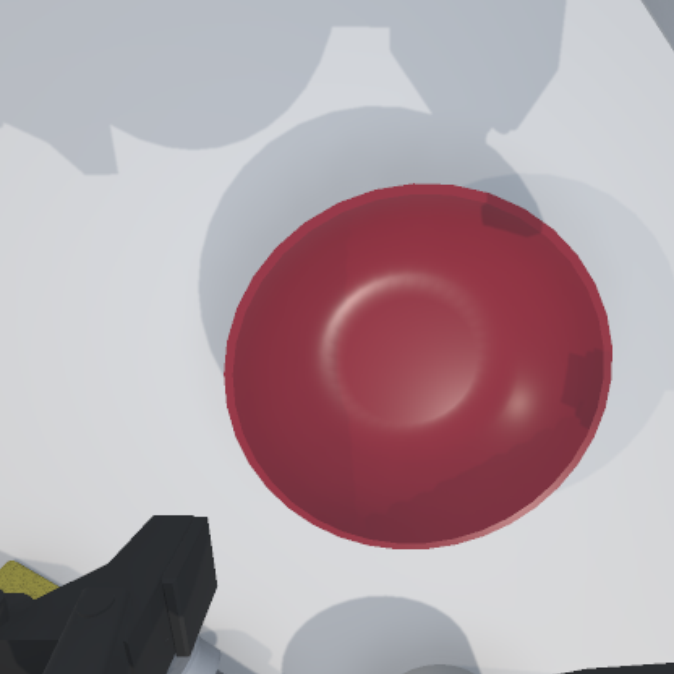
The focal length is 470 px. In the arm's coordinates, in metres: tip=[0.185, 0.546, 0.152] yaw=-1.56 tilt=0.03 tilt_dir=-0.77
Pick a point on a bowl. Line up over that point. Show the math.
Bowl: at (418, 366)
Spot straight below the gripper: (412, 367)
Offset right in the picture ≈ 0.003 m
Offset up in the picture ≈ 0.000 m
Picture right, in the arm's axes = (cos(yaw), sin(yaw)) = (cos(-1.56), sin(-1.56)) = (0.011, -1.000)
Picture up, in the arm's axes = (-sin(yaw), cos(yaw)) = (1.000, 0.011)
Move = offset right * picture right + offset up * picture up = 0.003 * (0.011, -1.000) + 0.000 * (1.000, 0.011) = (0.000, -0.003) m
New position = tip + move = (0.185, 0.546) + (0.000, -0.003) = (0.185, 0.543) m
Distance to move = sqrt(0.000^2 + (-0.003)^2) = 0.003 m
Lined up to begin with (within 0.02 m)? 0.003 < 0.02, so yes
